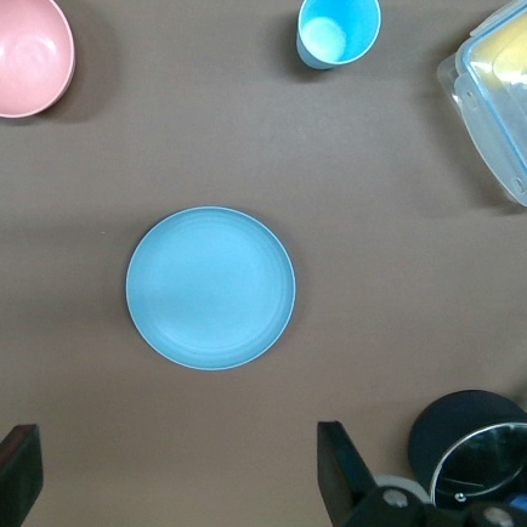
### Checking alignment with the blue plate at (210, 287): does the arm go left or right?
right

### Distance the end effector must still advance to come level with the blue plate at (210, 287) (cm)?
40.6 cm

